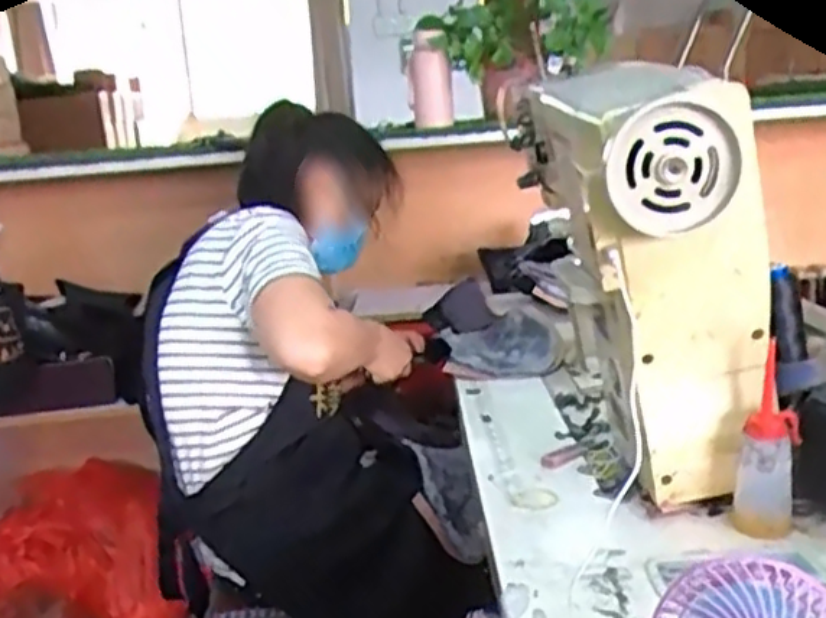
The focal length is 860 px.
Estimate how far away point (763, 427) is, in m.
0.794
